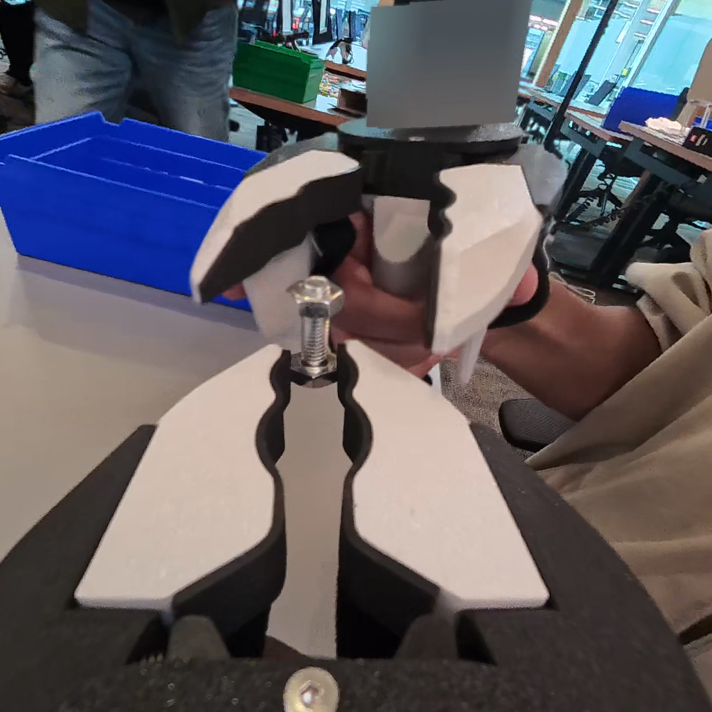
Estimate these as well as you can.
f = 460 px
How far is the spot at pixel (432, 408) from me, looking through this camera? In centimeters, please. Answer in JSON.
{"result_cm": 10.1}
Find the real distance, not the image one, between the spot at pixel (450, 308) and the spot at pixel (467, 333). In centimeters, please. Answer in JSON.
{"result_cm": 0.8}
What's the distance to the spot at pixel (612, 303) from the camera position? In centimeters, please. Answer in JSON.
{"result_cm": 284.0}
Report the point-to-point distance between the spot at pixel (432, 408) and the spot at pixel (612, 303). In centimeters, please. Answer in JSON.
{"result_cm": 311.9}
